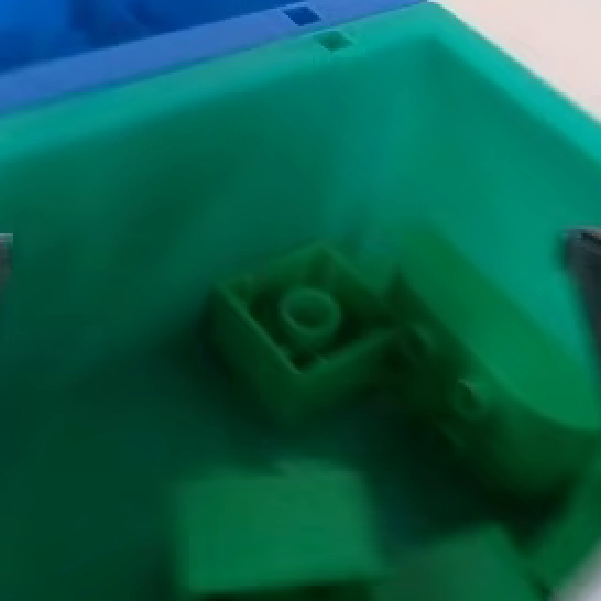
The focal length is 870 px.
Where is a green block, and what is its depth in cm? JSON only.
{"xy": [300, 329], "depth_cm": 19.2}
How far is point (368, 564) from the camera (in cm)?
15.0
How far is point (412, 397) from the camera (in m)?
0.201
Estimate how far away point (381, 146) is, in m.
0.203
